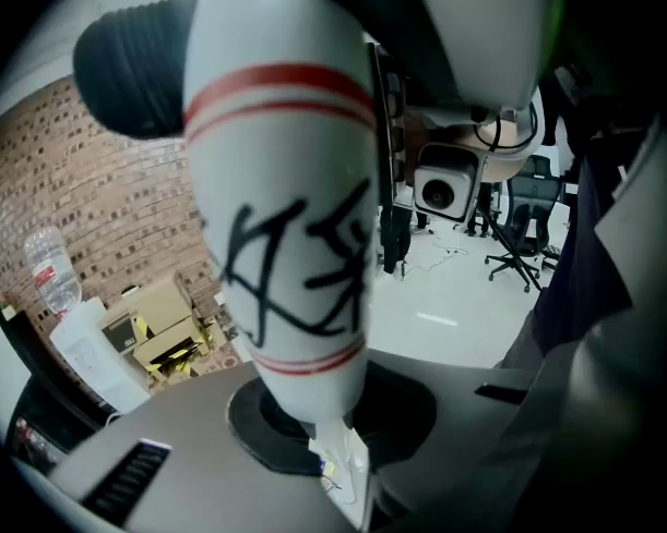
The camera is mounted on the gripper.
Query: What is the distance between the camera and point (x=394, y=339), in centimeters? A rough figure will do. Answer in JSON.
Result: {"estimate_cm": 108}
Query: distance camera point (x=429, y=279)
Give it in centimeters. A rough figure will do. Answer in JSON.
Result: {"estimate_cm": 160}
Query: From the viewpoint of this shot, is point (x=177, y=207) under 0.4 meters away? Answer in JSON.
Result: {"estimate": false}
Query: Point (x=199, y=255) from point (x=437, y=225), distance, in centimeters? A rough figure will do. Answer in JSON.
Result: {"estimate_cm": 402}
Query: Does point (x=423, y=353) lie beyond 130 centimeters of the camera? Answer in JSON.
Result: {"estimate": false}
